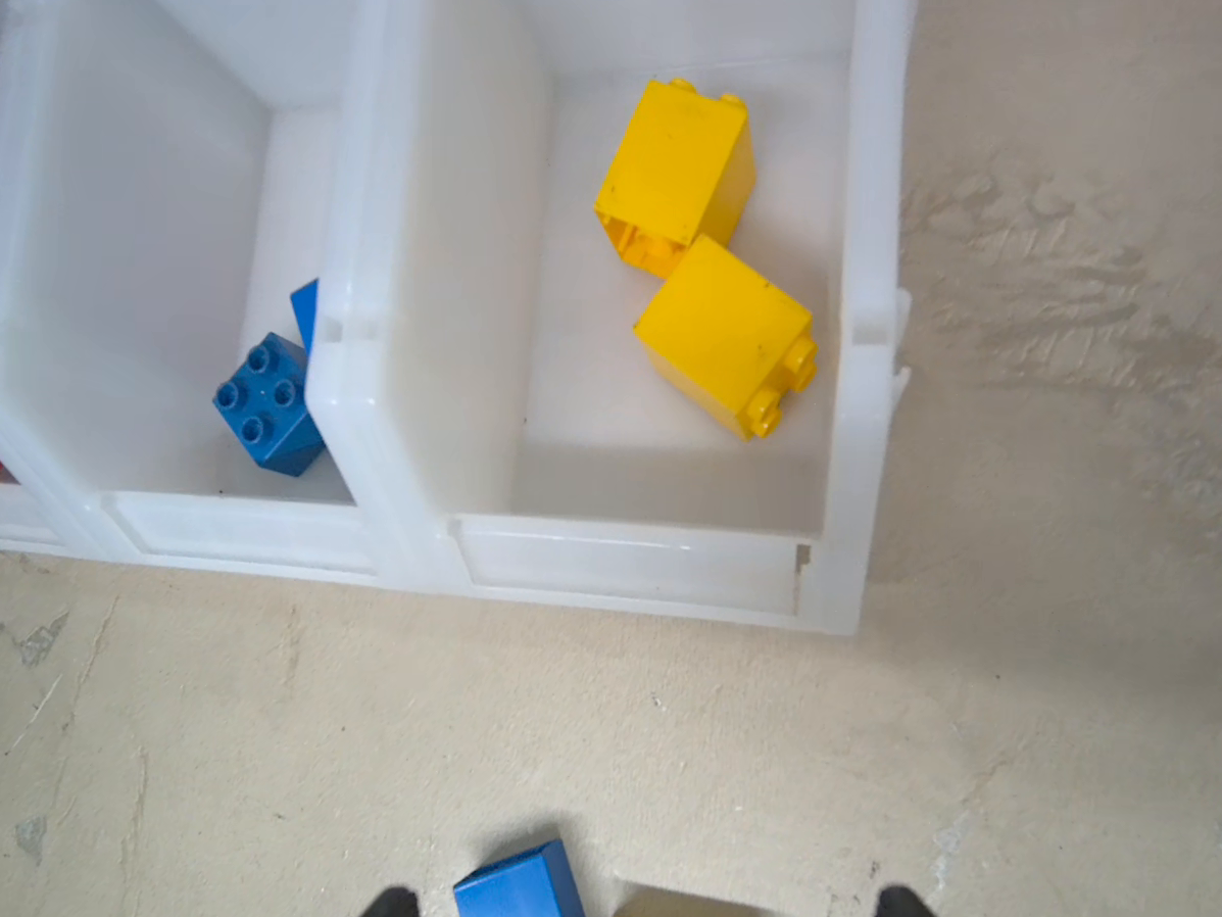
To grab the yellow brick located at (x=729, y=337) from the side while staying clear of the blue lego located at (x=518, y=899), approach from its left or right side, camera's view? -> right
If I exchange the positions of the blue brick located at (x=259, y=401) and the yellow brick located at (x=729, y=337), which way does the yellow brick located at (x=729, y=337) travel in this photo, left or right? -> left
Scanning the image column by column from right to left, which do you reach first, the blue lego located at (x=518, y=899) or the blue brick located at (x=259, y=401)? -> the blue lego
